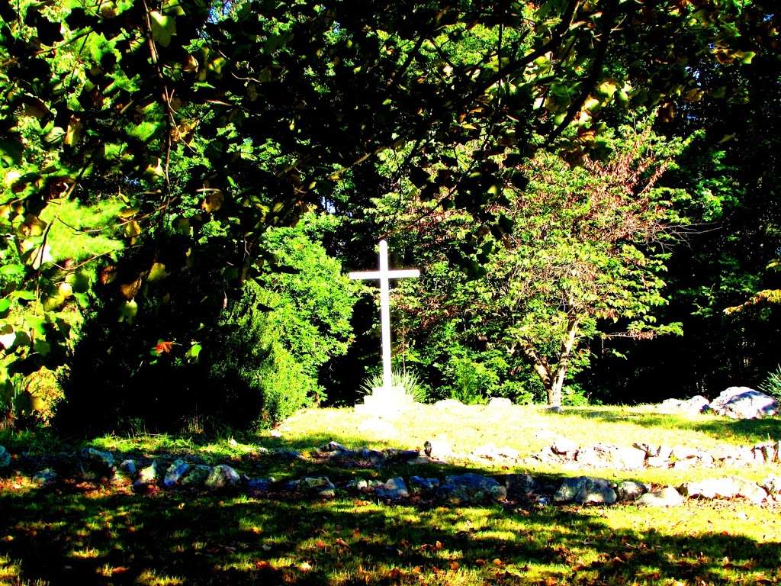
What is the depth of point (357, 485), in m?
5.988
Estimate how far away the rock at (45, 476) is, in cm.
566.4
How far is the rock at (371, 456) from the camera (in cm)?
764.6
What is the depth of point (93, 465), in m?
5.934
